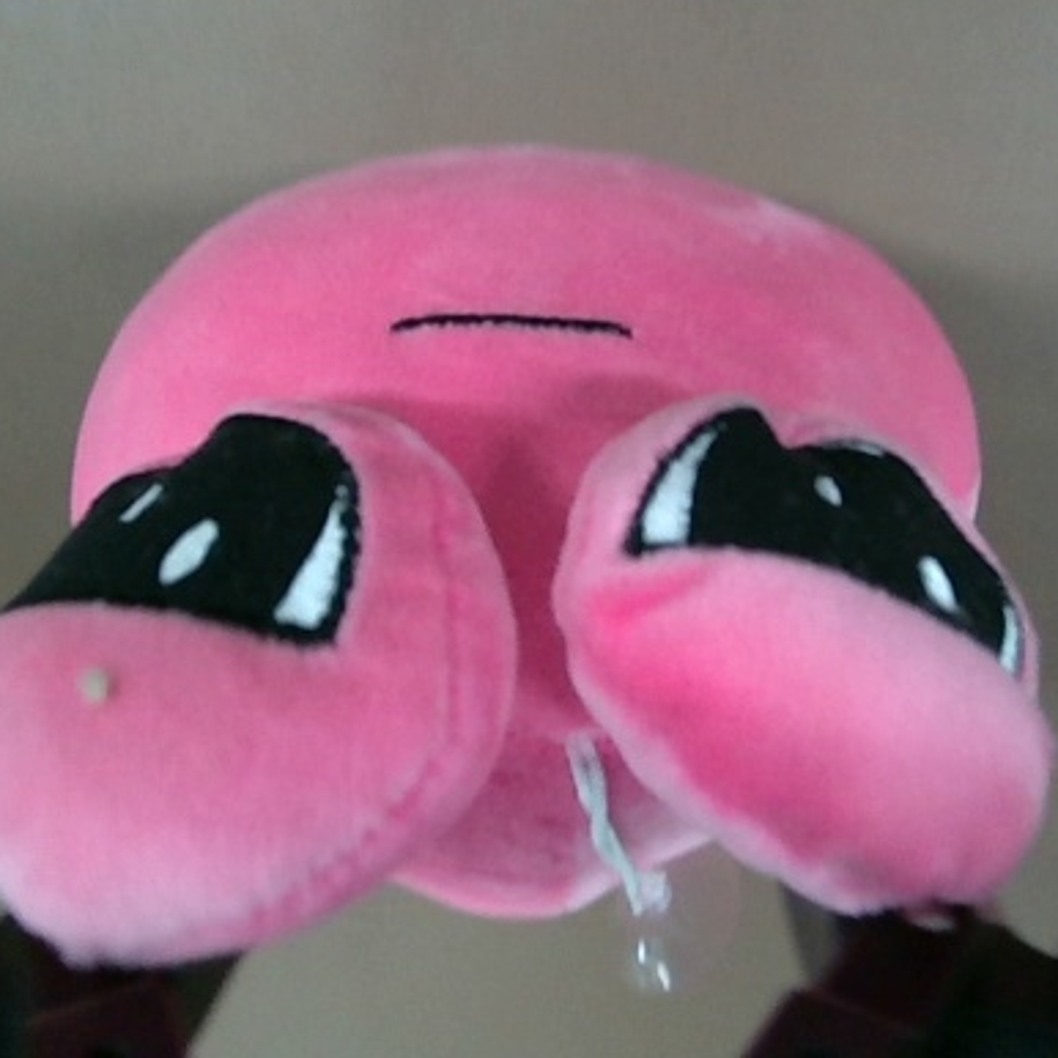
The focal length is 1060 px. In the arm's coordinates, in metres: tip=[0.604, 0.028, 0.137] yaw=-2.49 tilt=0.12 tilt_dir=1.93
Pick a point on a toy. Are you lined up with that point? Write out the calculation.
Toy: at (568, 522)
Spot straight below the gripper: (545, 752)
Offset right in the image ≈ 0.006 m
Offset up in the image ≈ 0.044 m
Image right, in the arm's axes = (cos(yaw), sin(yaw)) = (cos(-2.49), sin(-2.49)) = (-0.795, -0.606)
Image up, in the arm's axes = (-sin(yaw), cos(yaw)) = (0.606, -0.795)
Move = offset right · image right + offset up · image up = 0.006 · (-0.795, -0.606) + 0.044 · (0.606, -0.795) = (0.022, -0.039) m
New position = tip + move = (0.604, 0.028) + (0.022, -0.039) = (0.626, -0.011) m
Distance to move = √(0.022² + (-0.039)²) = 0.045 m
Lined up (within 0.02 m)? 0.045 ≥ 0.02, so no
